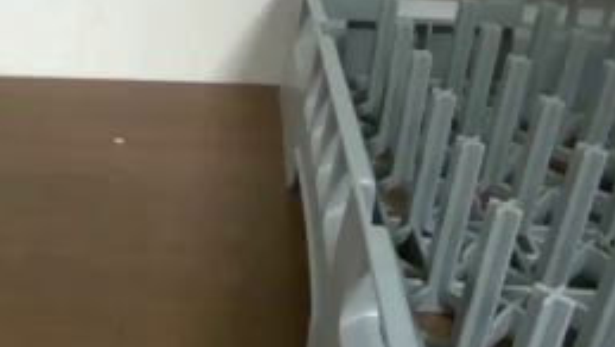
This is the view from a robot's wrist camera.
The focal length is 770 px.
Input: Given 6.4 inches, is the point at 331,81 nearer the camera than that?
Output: No.
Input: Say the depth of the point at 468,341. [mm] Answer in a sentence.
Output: The z-distance from the camera to the point at 468,341 is 338 millimeters.
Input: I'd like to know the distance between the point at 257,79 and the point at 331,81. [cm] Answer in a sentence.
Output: The direct distance between the point at 257,79 and the point at 331,81 works out to 25.7 centimeters.
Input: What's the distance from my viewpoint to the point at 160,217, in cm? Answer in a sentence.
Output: The range from the camera to the point at 160,217 is 44.8 centimeters.
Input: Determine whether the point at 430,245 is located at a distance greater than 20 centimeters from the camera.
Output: Yes.
